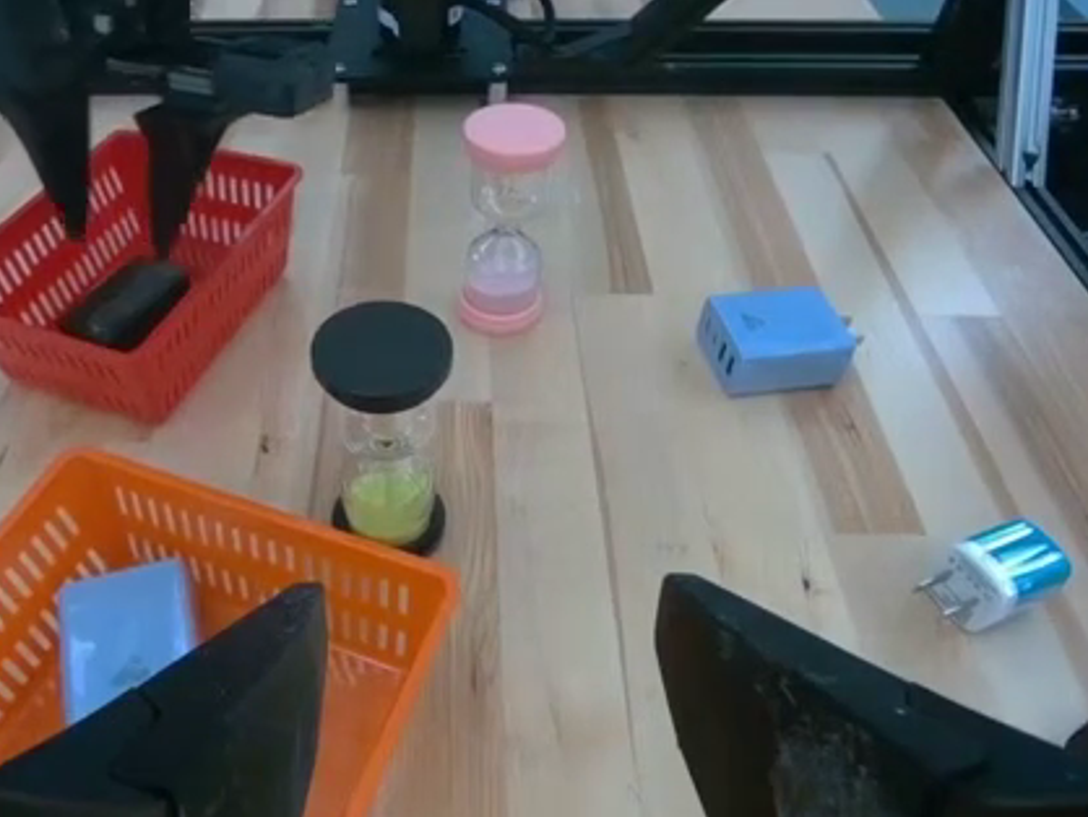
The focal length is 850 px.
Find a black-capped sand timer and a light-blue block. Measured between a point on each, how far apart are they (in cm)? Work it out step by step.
Black-capped sand timer: pixel (381, 422), depth: about 29.0 cm
Light-blue block: pixel (126, 628), depth: about 28.8 cm
Gap in the image plane: about 11.2 cm
Depth gap = 29.0 - 28.8 = 0.2 cm
Distance = sqrt(gap in the image plane^2 + depth gap^2) = sqrt(11.2^2 + 0.2^2) = 11.2 cm
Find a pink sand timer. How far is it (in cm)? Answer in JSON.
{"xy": [506, 217], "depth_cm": 38.8}
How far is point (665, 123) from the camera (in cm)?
55.7
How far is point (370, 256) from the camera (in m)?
0.47
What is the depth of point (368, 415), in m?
0.29
